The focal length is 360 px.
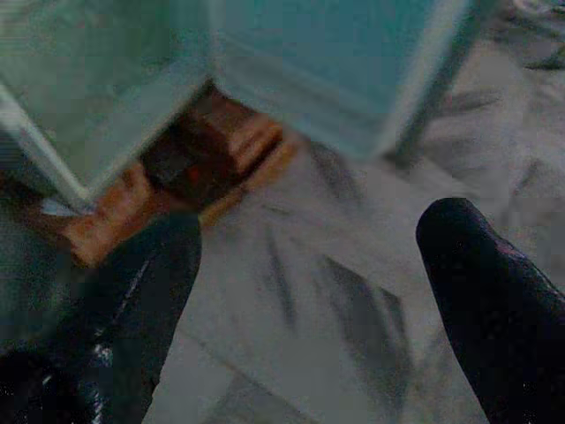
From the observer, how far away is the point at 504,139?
1.12 meters

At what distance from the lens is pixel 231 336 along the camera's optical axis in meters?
0.76

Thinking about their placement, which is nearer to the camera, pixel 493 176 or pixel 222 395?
pixel 222 395

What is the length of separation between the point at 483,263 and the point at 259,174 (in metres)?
0.82

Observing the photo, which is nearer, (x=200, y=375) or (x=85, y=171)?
(x=85, y=171)

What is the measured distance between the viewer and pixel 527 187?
1.02 m

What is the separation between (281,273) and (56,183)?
1.632 feet

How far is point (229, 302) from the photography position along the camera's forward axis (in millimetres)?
792

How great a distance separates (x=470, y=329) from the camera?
7.5cm

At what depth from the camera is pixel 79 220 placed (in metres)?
0.65

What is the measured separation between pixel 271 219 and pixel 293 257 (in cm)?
11.3

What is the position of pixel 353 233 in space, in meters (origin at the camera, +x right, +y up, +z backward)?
(0.182, -0.063, -0.902)

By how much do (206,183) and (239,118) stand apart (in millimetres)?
196

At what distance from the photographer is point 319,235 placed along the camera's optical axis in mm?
891

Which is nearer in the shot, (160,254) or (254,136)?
(160,254)

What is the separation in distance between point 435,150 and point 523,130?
0.34 meters

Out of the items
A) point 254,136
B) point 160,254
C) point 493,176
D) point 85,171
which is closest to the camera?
point 160,254

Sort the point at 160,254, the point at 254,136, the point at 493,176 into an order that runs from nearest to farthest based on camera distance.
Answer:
the point at 160,254 → the point at 254,136 → the point at 493,176

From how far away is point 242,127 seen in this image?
0.79 metres

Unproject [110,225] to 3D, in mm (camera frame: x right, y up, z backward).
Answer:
(-350, -35, -732)

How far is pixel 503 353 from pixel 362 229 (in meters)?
0.86

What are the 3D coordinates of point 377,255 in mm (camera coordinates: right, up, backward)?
(237, -116, -880)

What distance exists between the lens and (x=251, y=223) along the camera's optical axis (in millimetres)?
890
